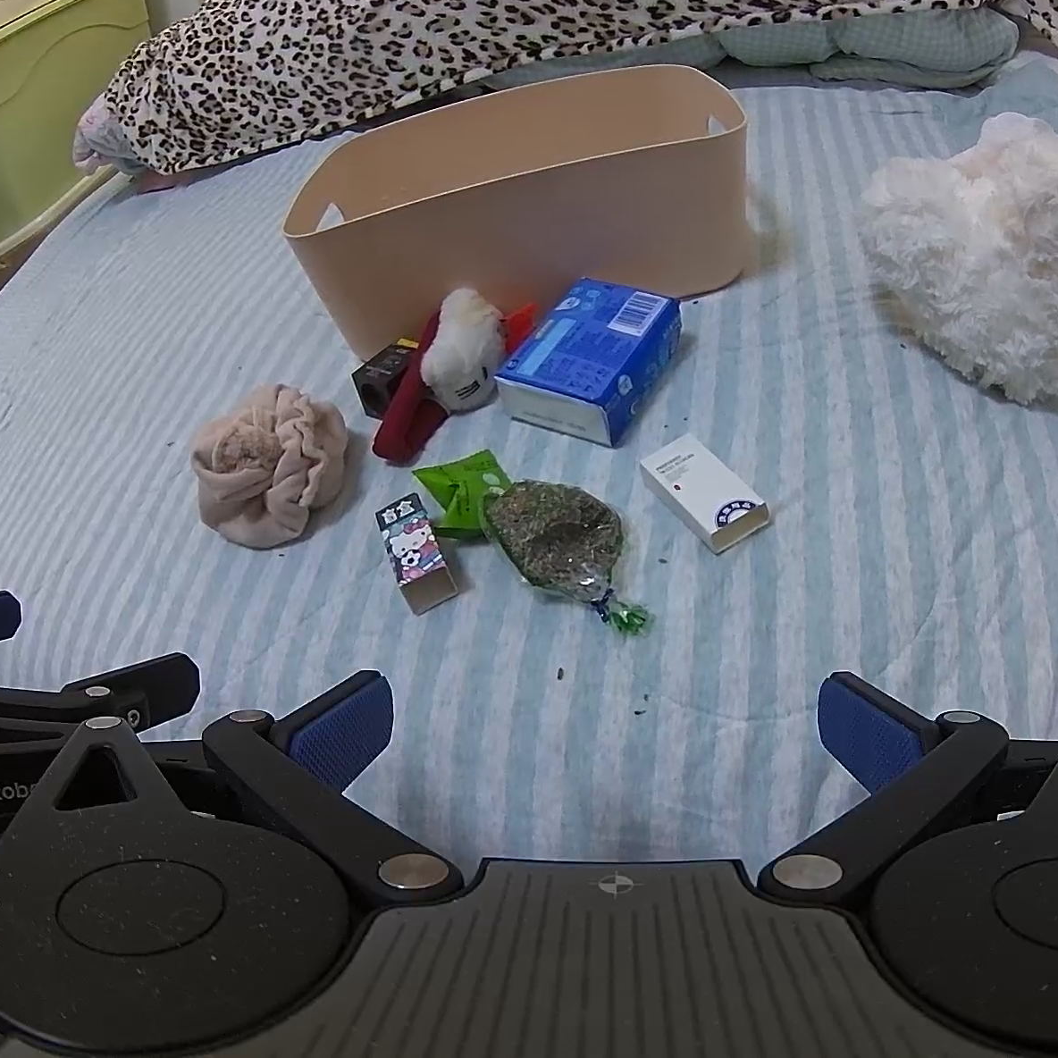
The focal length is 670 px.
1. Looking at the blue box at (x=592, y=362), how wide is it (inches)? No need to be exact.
Just about 3 inches.
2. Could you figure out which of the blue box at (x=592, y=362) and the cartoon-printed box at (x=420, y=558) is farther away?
The blue box is deeper.
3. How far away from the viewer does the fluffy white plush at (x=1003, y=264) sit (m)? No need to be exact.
Somewhere near 0.28 meters.
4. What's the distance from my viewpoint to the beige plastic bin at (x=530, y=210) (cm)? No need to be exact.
Maybe 34 centimeters.
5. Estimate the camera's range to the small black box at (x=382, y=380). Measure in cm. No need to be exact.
About 37 centimeters.
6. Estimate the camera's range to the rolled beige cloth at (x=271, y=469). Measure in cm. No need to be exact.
Its depth is about 32 centimeters.
